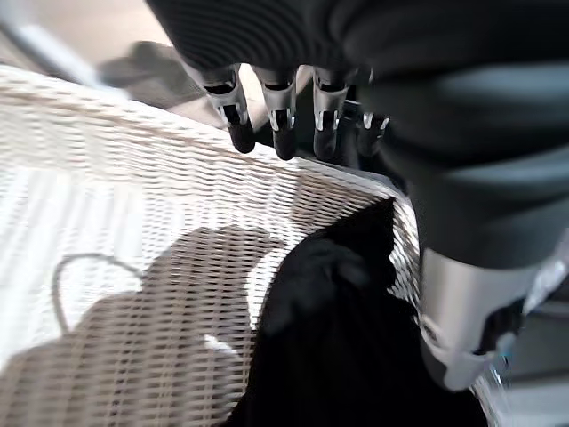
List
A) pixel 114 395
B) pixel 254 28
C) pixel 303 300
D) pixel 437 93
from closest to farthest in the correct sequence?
1. pixel 437 93
2. pixel 254 28
3. pixel 114 395
4. pixel 303 300

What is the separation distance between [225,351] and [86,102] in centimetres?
20.8

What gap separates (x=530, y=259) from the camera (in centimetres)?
6.0

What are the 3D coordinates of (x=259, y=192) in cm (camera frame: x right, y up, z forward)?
(-3.1, 3.6, 27.3)

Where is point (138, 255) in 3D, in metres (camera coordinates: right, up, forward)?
(-0.126, -0.022, 0.231)

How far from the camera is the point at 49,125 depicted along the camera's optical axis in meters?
0.201

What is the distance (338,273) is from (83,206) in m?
0.229

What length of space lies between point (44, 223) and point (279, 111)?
19.7 cm

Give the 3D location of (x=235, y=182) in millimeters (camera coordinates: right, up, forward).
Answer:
(-53, 44, 263)

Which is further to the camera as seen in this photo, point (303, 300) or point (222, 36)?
point (303, 300)

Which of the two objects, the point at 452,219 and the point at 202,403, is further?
the point at 202,403

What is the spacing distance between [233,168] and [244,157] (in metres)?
0.015

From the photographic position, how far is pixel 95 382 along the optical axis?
179 mm

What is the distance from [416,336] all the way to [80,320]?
260 mm

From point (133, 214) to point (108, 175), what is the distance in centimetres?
3.8

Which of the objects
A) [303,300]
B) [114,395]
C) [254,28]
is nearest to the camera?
[254,28]

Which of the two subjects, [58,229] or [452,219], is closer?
[452,219]

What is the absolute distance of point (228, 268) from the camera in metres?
0.259

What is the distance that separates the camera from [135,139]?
0.718 feet

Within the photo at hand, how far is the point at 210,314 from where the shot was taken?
23.3 cm

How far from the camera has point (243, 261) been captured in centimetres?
26.7

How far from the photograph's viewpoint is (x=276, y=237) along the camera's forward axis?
0.294m

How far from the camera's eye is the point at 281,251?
289 millimetres
